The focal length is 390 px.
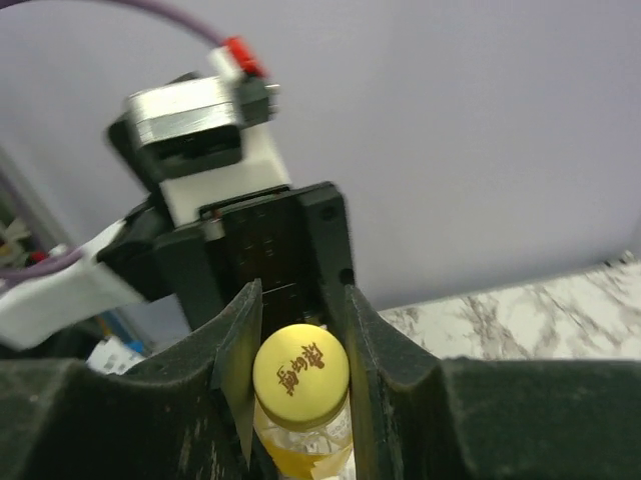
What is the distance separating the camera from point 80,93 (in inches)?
20.14

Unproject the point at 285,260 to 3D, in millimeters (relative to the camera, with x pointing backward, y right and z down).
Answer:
(-200, -19, 9)

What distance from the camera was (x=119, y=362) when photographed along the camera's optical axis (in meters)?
0.47

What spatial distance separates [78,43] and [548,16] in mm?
610

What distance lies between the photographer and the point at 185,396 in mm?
65

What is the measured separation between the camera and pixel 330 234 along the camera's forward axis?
18.8 cm

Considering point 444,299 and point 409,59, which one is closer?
point 409,59

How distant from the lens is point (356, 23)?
50.1 centimetres

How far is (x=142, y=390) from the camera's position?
0.166ft

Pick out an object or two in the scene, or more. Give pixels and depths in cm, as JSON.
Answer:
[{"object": "yellow cap", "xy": [301, 373], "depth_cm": 11.4}]

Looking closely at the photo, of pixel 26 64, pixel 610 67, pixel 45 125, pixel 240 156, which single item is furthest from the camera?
pixel 610 67

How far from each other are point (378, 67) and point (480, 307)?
1.600ft

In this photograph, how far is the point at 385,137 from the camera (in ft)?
1.97

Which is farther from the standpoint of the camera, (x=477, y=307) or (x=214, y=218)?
(x=477, y=307)

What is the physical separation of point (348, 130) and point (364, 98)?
0.168 feet

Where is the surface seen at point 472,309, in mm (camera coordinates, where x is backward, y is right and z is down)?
(-760, 289, 129)

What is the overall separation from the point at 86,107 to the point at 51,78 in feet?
0.16

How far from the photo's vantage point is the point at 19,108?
51.3 cm
